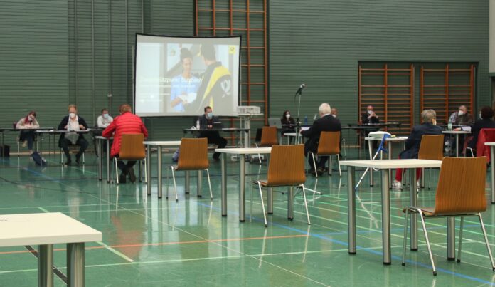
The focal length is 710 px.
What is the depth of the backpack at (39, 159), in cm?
1374.2
